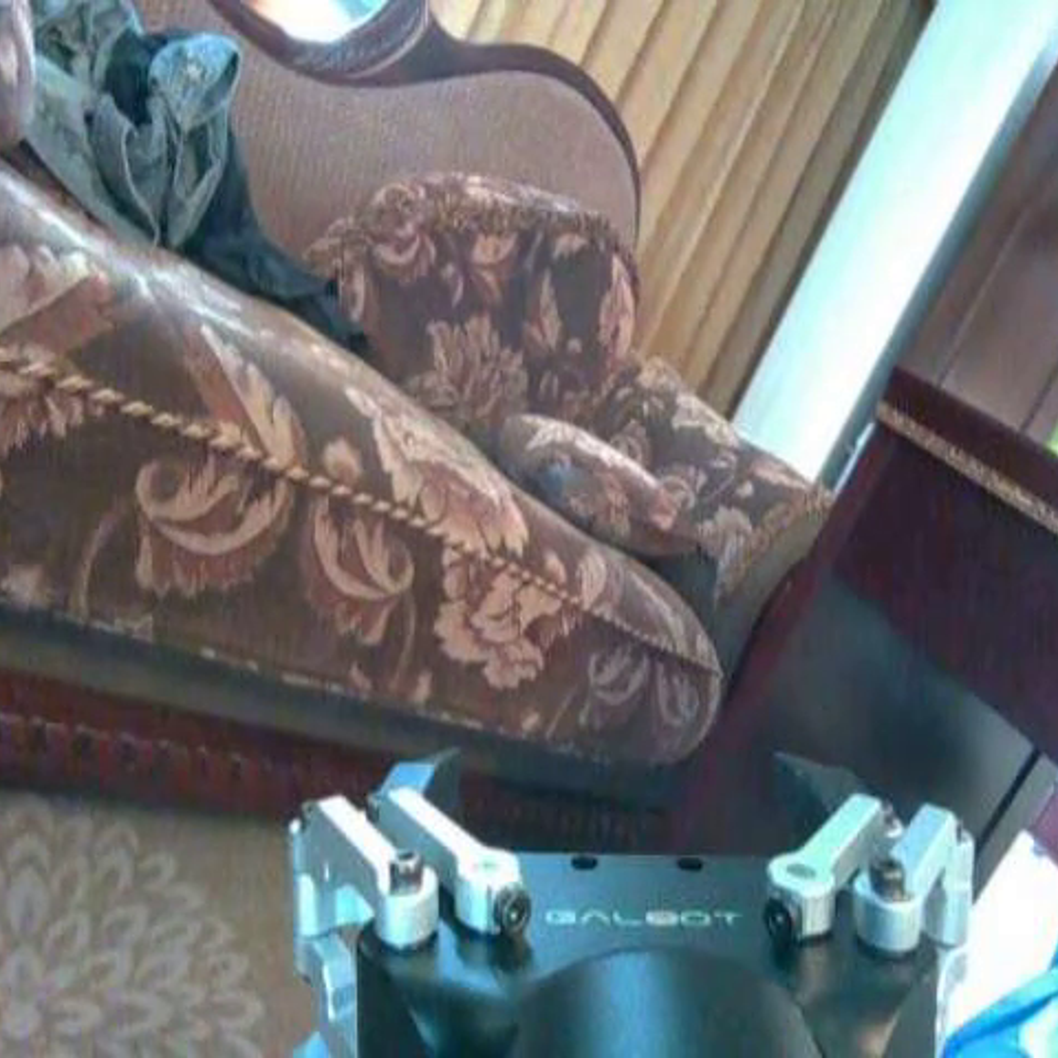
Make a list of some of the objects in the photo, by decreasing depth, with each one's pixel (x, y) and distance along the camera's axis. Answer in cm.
beige curtain: [748, 120], 298.3 cm
floral throw pillow: [585, 479], 125.0 cm
blue denim clothing: [150, 170], 97.7 cm

